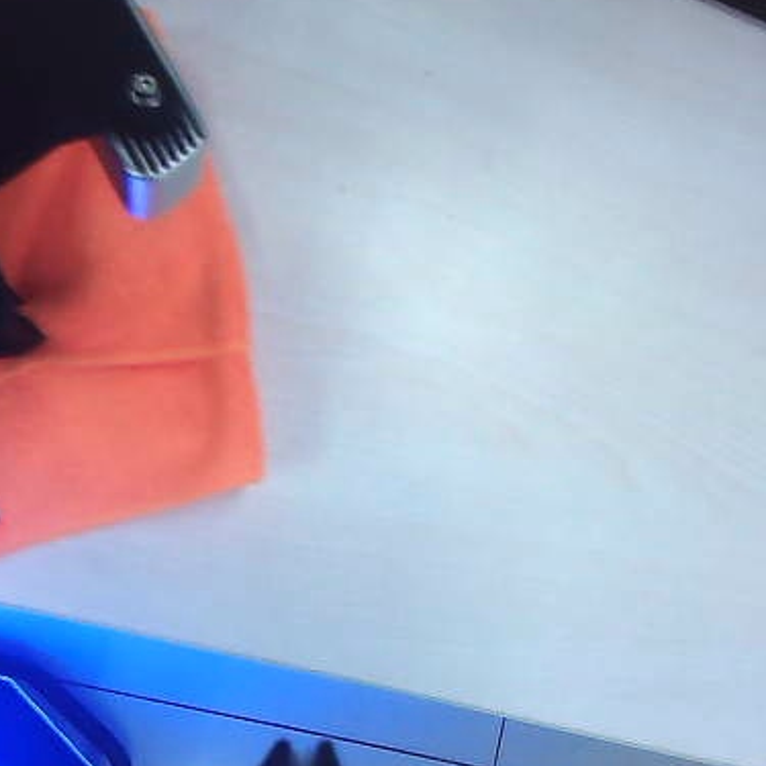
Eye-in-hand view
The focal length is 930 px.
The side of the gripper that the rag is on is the left.
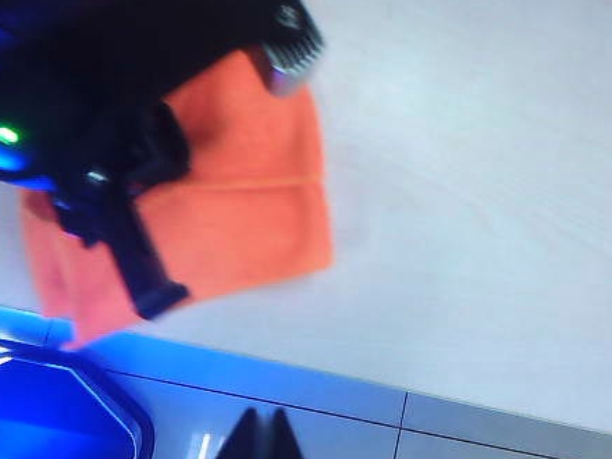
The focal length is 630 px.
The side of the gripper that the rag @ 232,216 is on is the left.
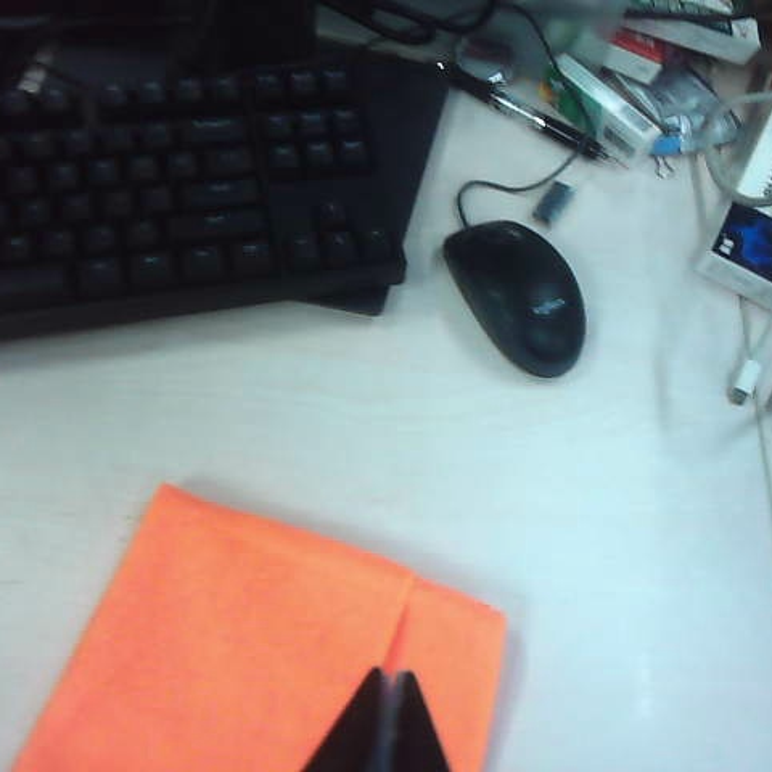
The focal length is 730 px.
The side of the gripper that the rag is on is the left.
